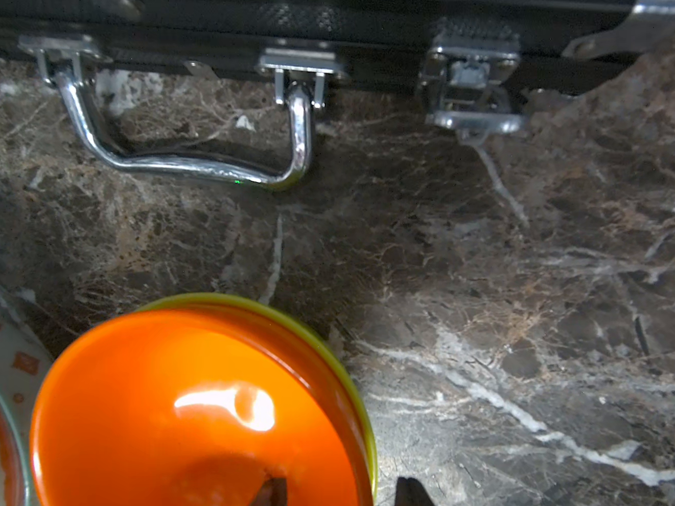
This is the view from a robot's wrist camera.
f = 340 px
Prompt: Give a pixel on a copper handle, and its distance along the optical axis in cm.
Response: Copper handle not visible.

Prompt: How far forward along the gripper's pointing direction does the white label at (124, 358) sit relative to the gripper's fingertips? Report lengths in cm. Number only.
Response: No white label visible.

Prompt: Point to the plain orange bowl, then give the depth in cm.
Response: (179, 436), 13.1 cm

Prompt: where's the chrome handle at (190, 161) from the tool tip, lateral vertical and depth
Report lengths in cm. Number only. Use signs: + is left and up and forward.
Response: 6.5, 7.0, 9.6

